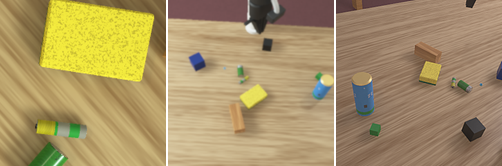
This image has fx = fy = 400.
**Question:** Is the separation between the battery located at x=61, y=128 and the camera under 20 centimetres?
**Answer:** No.

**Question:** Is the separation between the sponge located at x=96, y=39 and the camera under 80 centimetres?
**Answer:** Yes.

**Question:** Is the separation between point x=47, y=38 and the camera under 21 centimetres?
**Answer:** No.

